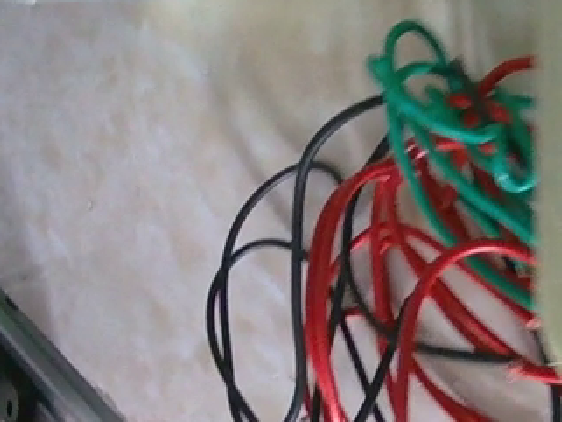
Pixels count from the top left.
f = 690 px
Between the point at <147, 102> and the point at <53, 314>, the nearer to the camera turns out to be the point at <147, 102>.
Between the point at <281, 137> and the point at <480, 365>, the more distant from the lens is the point at <281, 137>.
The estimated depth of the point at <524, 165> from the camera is 16.5 centimetres.
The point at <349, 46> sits 22.0 centimetres from the camera.
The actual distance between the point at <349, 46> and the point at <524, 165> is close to 7.8 centimetres.
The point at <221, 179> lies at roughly 27.0 centimetres from the camera.
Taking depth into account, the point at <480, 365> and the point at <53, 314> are 25.3 centimetres apart.
